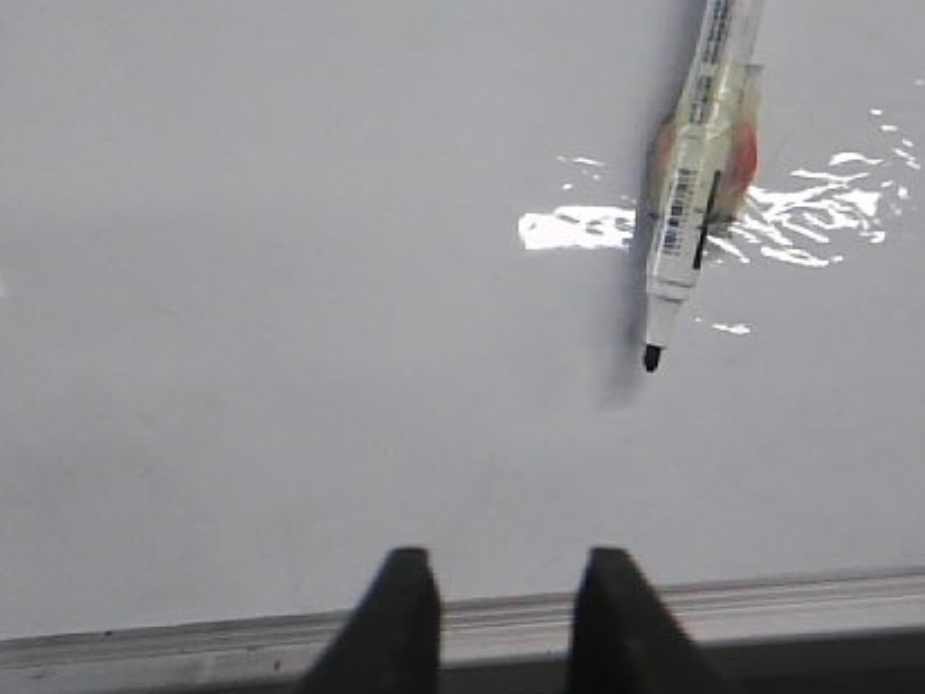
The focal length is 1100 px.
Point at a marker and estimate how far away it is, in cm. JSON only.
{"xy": [703, 122], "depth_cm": 29.7}
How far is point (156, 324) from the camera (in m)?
0.32
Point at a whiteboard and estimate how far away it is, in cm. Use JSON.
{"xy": [221, 142], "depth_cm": 31.3}
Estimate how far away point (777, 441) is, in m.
0.33
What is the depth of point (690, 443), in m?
0.33
